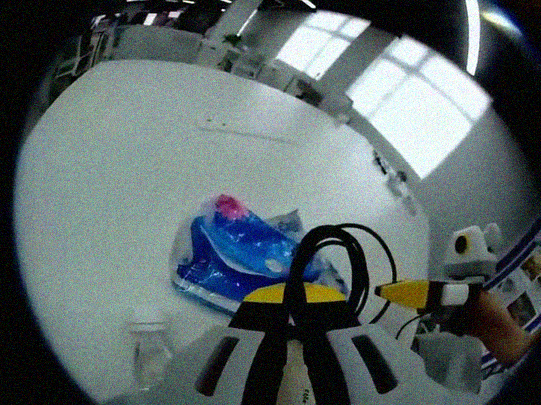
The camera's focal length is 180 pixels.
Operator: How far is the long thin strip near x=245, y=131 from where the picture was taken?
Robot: 35.5 cm.
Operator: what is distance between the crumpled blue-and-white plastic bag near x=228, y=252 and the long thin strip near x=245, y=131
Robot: 29.5 cm.
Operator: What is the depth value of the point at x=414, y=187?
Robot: 190.2 cm.
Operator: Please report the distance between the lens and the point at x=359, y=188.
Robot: 53.0 cm.
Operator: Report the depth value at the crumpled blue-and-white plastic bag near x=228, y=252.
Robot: 14.7 cm.
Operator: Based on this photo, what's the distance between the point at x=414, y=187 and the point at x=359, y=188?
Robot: 198.1 cm.
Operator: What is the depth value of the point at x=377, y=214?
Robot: 49.0 cm.
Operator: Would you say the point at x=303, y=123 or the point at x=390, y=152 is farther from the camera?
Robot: The point at x=390, y=152.
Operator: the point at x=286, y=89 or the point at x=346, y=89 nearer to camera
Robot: The point at x=346, y=89.
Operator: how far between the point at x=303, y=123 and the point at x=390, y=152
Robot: 198.6 cm.
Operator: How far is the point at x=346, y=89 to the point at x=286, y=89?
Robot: 105.2 cm.
